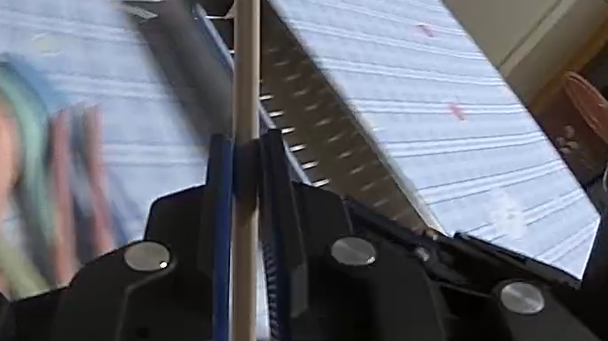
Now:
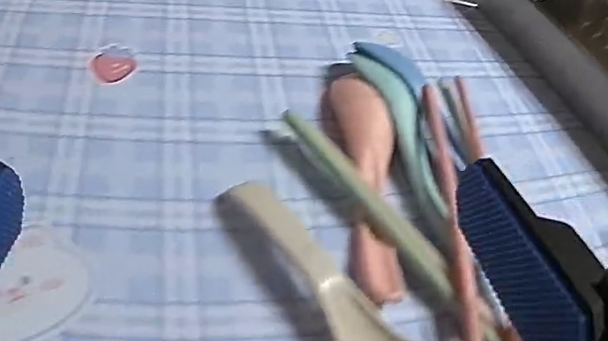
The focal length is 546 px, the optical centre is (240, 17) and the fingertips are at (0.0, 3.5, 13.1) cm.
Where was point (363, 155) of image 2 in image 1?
out of view
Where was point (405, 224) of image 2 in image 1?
[15, 251]
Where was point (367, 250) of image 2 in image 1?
out of view
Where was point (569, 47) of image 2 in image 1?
[233, 79]
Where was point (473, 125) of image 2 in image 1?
[100, 157]
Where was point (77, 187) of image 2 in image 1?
out of view
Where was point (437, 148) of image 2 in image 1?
[58, 177]
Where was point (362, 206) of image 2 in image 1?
out of view
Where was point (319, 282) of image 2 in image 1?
out of view
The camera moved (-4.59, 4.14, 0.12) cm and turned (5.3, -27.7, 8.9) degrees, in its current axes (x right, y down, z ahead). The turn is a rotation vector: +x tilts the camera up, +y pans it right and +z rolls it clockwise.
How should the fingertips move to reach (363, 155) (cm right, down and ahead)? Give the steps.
Same point in image 1: out of view, so can't triangulate
Estimated depth ≈ 24.7 cm
Right of the camera ≈ 5.8 cm
Down from the camera ≈ 6.5 cm
Offset = (right, down, depth) - fingertips = (5.8, 6.5, 24.7) - (0.0, 3.5, 13.1) = (5.8, 3.0, 11.6) cm
Is that point where the fingertips would close? no
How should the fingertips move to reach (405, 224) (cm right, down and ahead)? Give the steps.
Same point in image 1: (15, 251)
Lens distortion: too large to triangulate
Estimated depth ≈ 21.4 cm
Right of the camera ≈ 7.0 cm
Down from the camera ≈ 8.9 cm
Offset = (right, down, depth) - fingertips = (7.0, 8.9, 21.4) - (0.0, 3.5, 13.1) = (7.0, 5.4, 8.3) cm
Is that point where the fingertips would close? no
